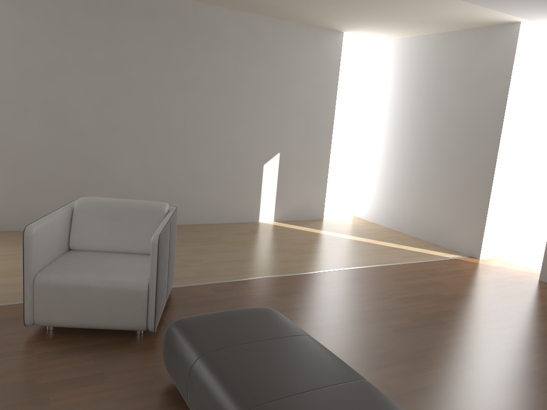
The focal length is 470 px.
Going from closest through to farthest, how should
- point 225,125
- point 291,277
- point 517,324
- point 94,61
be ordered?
point 517,324 → point 291,277 → point 94,61 → point 225,125

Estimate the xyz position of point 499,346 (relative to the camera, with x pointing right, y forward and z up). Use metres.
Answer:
(1.53, 3.20, -0.96)

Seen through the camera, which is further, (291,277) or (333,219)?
(333,219)

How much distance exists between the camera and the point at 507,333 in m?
3.42

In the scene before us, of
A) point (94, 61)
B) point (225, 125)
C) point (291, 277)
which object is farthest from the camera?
point (225, 125)

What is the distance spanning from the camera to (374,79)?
6.88 meters

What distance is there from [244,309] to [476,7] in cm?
379

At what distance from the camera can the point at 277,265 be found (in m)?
4.55

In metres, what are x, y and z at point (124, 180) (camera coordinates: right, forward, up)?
(-1.68, 5.34, 0.28)

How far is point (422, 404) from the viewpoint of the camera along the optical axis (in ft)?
8.01

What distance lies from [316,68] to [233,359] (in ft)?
16.3

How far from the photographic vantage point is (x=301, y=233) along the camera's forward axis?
5918 mm

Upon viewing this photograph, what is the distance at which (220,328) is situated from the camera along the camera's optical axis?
7.65 feet

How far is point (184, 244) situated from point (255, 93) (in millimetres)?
2177

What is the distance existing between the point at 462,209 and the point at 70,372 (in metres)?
4.63

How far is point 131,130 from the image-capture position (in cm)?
527

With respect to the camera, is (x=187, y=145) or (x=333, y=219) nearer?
(x=187, y=145)

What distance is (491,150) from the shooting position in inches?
207

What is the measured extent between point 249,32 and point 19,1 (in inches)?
96.4

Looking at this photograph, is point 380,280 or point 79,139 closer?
point 380,280

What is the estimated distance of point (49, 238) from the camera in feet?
9.60

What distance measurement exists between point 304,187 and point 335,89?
1404 mm

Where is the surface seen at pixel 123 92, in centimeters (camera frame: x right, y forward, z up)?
(-163, 515, 123)
